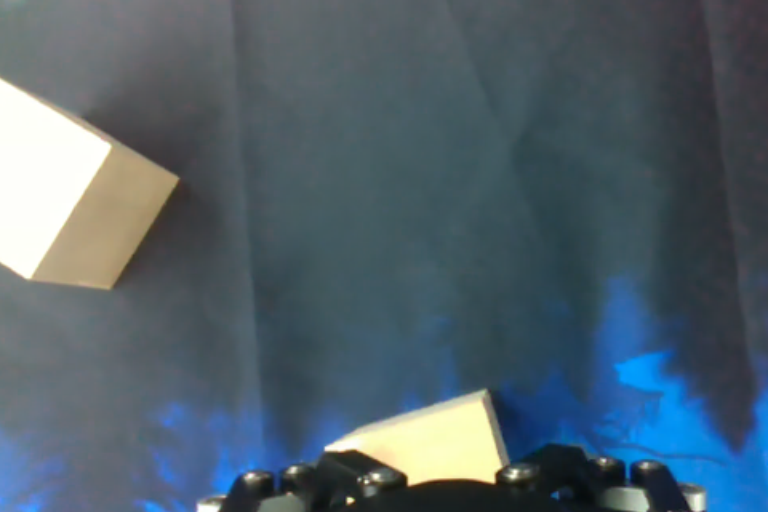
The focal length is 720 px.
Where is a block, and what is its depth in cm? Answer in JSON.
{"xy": [60, 196], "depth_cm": 27.9}
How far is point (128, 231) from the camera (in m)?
0.321
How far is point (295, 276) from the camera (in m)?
0.329
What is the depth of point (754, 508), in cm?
30.7
